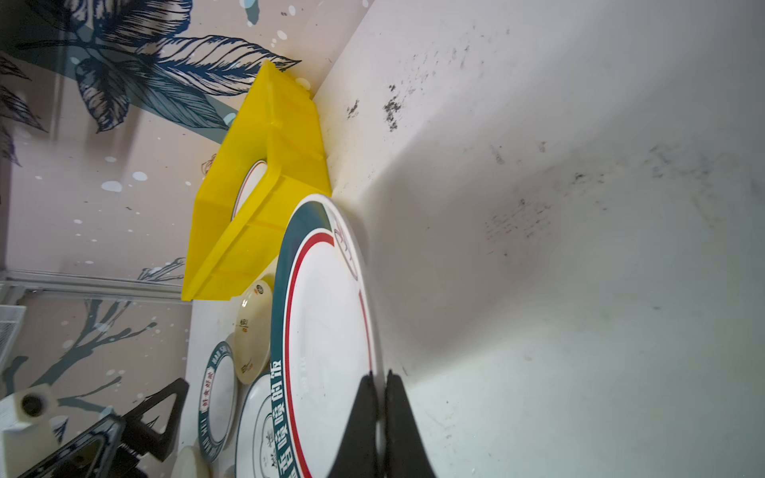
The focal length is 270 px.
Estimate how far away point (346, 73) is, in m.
0.439
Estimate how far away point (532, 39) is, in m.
0.223
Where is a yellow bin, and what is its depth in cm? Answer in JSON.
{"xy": [275, 132], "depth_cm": 34.2}
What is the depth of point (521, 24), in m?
0.233
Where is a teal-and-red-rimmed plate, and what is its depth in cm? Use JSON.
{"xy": [325, 347], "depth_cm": 17.3}
